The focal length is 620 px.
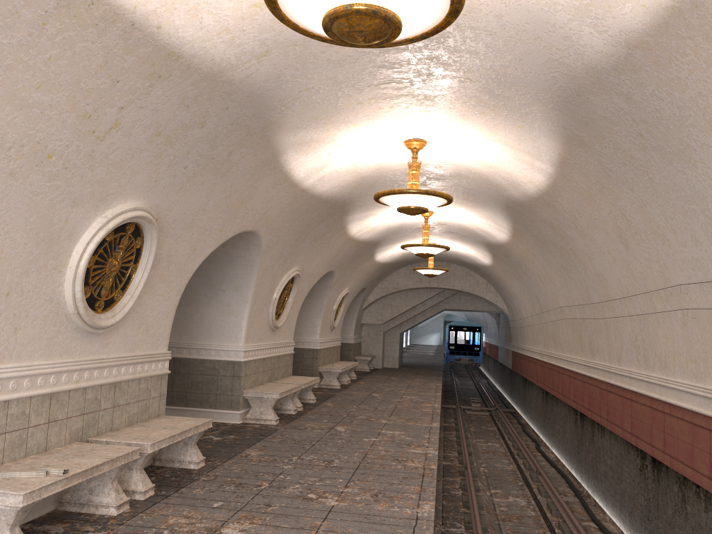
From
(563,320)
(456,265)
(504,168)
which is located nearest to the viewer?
(504,168)

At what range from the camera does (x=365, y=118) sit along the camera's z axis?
6922 mm

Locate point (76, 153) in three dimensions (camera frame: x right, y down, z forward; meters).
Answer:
(-2.03, -0.83, 4.48)

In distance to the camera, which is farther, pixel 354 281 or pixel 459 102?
pixel 354 281

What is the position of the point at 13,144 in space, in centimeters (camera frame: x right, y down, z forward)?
(-218, -78, 392)

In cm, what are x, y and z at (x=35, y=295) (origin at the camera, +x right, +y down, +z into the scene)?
(-246, 22, 473)

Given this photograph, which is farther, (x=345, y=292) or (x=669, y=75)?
(x=345, y=292)

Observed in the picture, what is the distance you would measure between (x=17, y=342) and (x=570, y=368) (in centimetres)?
979

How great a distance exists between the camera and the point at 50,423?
5.05 meters

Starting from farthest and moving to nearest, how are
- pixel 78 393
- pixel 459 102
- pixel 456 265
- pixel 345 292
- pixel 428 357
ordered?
1. pixel 428 357
2. pixel 456 265
3. pixel 345 292
4. pixel 459 102
5. pixel 78 393

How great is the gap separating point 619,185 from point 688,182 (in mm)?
1228

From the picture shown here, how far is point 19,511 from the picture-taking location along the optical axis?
3.91m

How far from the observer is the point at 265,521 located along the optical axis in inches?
199

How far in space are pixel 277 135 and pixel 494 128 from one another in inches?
94.2

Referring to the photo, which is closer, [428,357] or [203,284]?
[203,284]

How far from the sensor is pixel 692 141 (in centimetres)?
440

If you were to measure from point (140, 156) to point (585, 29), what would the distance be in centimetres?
356

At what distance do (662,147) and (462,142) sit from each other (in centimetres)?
310

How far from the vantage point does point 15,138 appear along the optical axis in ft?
12.8

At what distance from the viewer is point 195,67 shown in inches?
184

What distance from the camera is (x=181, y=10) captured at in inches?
159

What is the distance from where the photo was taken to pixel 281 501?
5.64 m

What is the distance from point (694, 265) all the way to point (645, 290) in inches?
60.6
